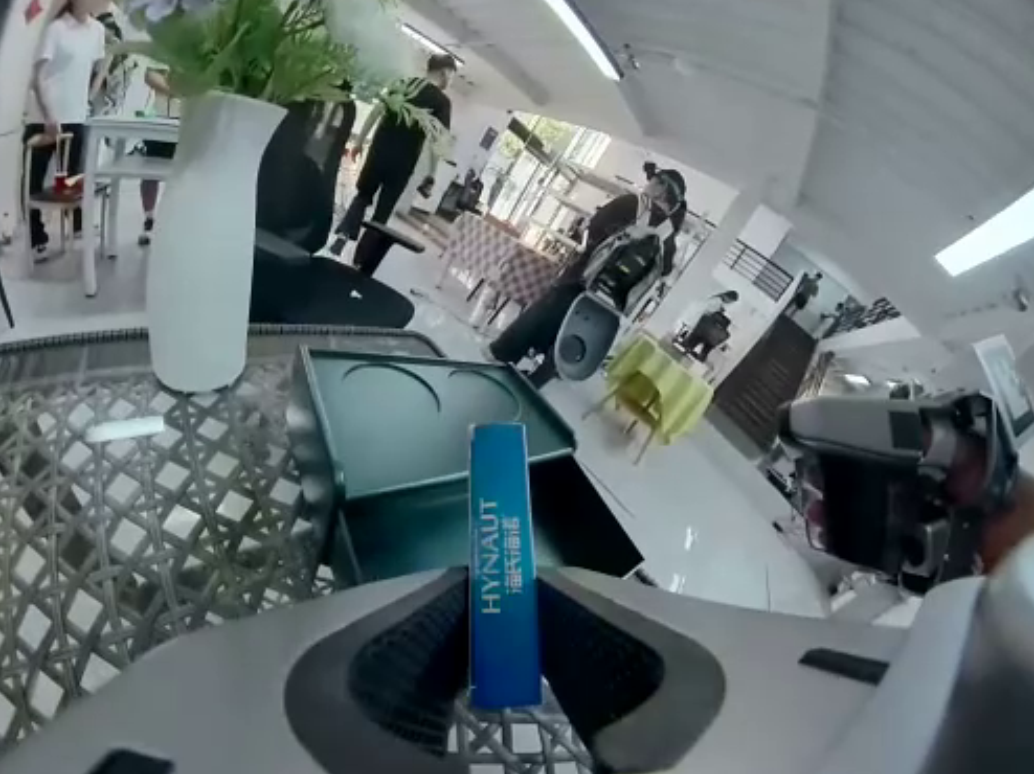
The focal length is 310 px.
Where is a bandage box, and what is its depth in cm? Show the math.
Pixel: (501, 555)
Edges: (470, 567), (535, 565)
Apparent size = √((535 - 470)² + (567 - 565)²) = 65 px
True size ≈ 2.0 cm
Depth = focal length · true size / apparent size = 310 · 2.0 / 65 = 9.5 cm
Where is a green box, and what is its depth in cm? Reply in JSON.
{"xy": [421, 440], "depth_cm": 23.2}
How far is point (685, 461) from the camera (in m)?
2.627
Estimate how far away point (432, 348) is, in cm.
48.7
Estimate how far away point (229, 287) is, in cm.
19.3
